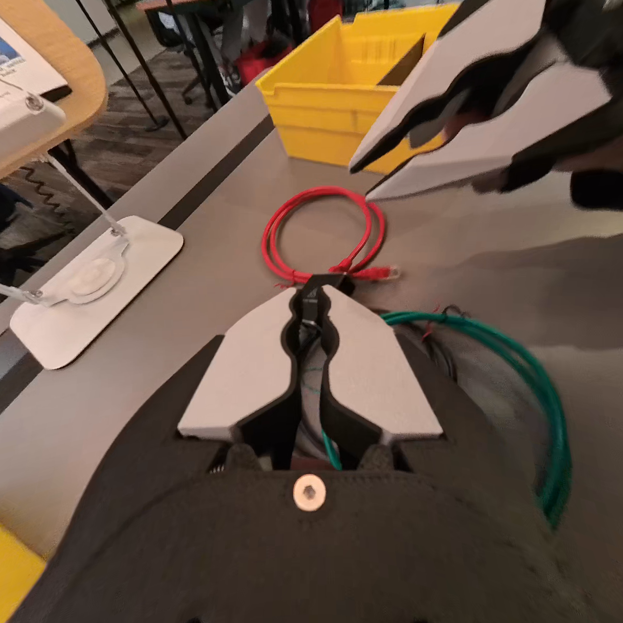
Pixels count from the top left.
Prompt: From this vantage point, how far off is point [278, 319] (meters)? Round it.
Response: 0.10

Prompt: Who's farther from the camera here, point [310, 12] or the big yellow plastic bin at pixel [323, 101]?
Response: point [310, 12]

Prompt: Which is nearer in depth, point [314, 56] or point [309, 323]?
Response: point [309, 323]

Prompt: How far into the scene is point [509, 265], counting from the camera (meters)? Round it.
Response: 0.25

